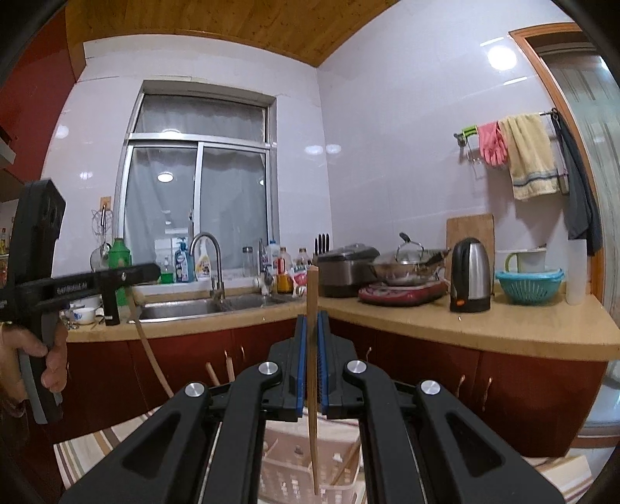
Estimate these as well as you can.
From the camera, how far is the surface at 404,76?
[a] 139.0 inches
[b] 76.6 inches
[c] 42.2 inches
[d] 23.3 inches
c
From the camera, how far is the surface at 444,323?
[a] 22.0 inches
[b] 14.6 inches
a
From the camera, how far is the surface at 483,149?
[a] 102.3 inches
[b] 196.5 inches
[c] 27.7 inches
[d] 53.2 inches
c
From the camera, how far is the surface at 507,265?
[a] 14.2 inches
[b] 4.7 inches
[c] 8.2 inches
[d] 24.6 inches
d
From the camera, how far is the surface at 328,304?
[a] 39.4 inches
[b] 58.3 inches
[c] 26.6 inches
a
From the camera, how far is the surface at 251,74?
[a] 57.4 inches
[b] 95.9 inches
a
